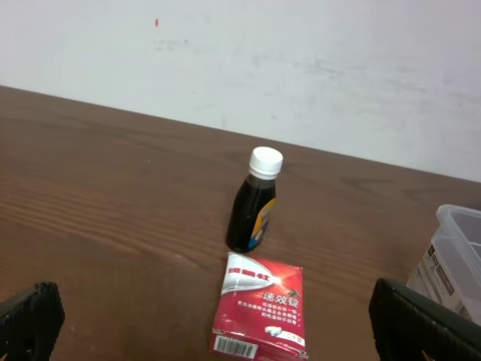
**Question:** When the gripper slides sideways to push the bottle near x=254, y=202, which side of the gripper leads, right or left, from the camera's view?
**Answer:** right

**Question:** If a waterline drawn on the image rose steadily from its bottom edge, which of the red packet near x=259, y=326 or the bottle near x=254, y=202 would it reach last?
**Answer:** the bottle

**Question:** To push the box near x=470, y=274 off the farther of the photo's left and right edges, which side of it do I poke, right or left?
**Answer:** right

